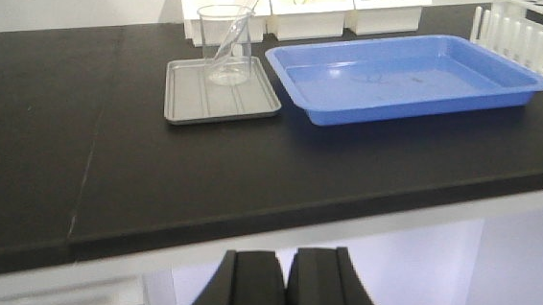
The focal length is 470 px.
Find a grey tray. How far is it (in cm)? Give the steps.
Position in the image: (195, 100)
Opposite edges: (165, 93), (271, 85)
Size in the image = √((271 - 165)² + (93 - 85)²) = 106 px
Actual size ≈ 14.7 cm
Distance from the camera = focal length × actual size / size in the image = 470 × 14.7 / 106 = 65.2 cm
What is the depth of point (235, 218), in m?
0.410
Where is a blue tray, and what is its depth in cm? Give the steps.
Position in the image: (371, 80)
Opposite edges: (285, 87), (526, 68)
Size in the image = √((526 - 285)² + (87 - 68)²) = 242 px
Actual size ≈ 32.5 cm
Distance from the camera = focal length × actual size / size in the image = 470 × 32.5 / 242 = 63.1 cm
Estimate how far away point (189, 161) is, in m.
0.496
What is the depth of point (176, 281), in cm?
90.1
